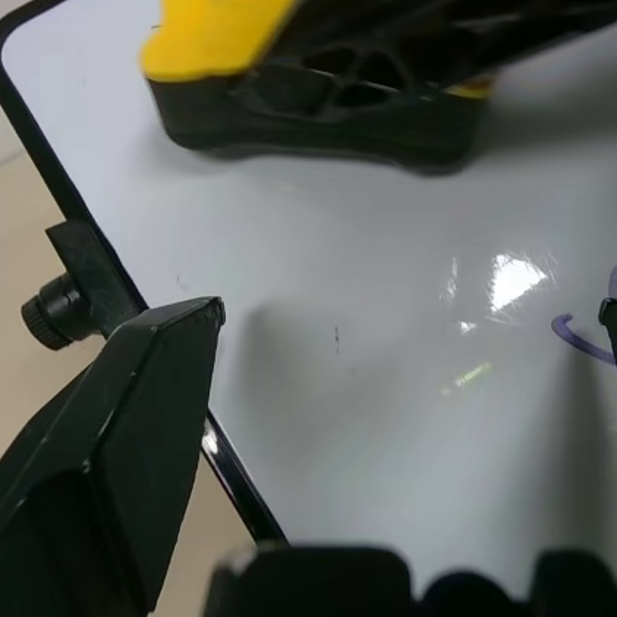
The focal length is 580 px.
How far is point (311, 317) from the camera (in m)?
0.12
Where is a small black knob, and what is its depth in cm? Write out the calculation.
Pixel: (56, 315)
Edges: (28, 329), (85, 300)
Apparent size = √((85 − 28)² + (329 − 300)²) = 64 px
Actual size ≈ 1.3 cm
Depth = focal length × actual size ÷ apparent size = 580 × 1.3 ÷ 64 = 11.8 cm
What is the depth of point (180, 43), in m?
0.11
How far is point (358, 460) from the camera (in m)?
0.11
